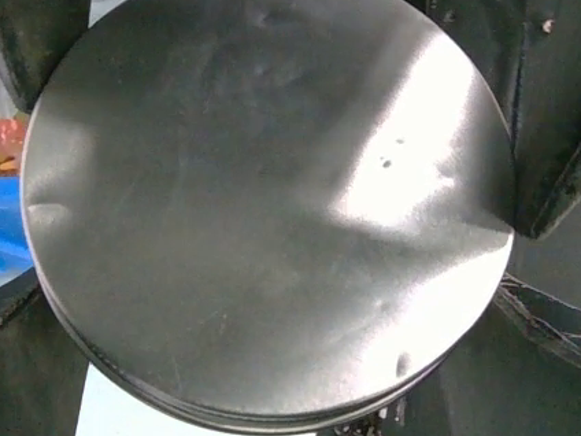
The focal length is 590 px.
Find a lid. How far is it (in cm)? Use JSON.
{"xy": [267, 184], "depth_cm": 9.4}
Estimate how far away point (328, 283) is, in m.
0.088
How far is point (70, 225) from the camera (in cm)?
9.0
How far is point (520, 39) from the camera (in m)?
0.377
